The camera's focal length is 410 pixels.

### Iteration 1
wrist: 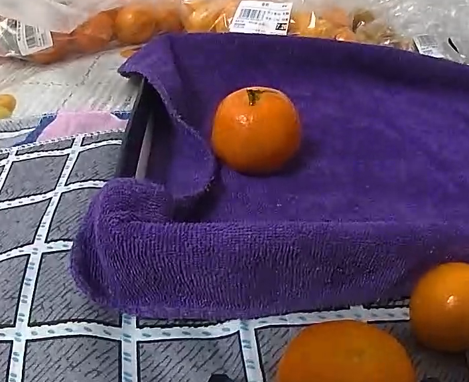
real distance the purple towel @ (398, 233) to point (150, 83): 0.15 m

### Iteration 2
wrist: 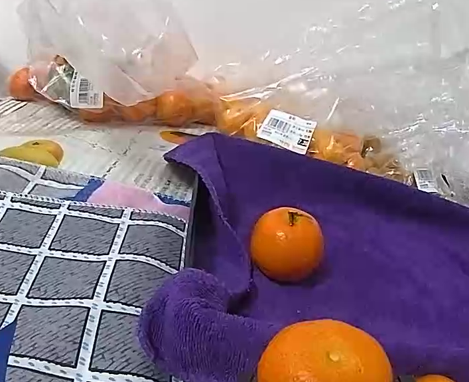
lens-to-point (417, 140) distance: 0.41 m
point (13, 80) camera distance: 0.40 m
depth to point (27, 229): 0.22 m

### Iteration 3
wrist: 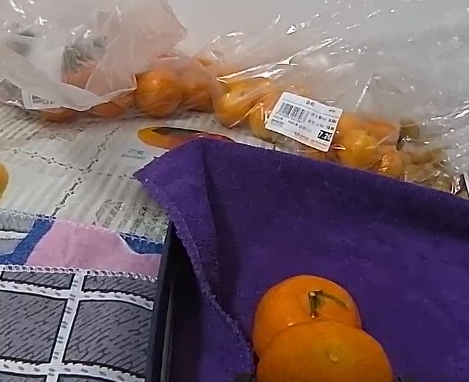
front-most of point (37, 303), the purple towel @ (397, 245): point (37, 303)

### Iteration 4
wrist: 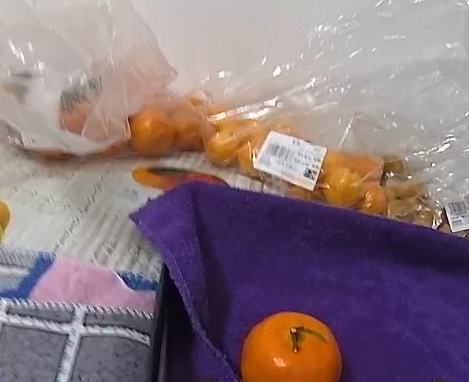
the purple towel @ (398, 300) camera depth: 0.24 m
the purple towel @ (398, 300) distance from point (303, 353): 0.13 m
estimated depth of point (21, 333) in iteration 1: 0.13 m
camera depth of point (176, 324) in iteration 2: 0.15 m
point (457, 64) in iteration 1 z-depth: 0.30 m
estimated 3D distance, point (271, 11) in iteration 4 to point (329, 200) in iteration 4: 0.20 m
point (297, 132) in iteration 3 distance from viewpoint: 0.32 m
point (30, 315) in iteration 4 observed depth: 0.18 m
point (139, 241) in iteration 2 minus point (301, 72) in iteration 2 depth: -0.20 m
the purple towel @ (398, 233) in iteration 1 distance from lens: 0.13 m
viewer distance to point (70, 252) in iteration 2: 0.21 m
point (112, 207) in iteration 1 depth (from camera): 0.13 m
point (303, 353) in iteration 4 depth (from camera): 0.14 m
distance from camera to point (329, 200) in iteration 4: 0.33 m
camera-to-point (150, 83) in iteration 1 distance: 0.21 m
